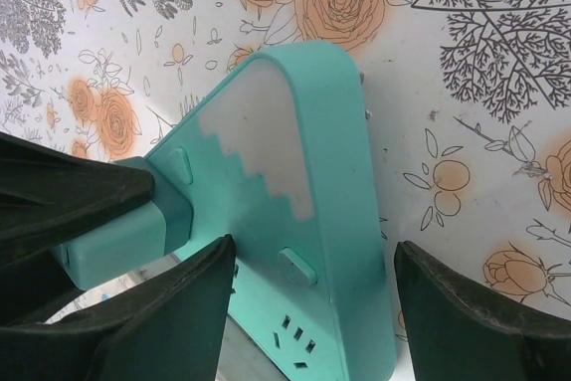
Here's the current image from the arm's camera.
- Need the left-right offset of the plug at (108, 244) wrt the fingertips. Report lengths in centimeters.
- left: 7.2 cm
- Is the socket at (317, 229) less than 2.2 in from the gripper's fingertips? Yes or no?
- yes
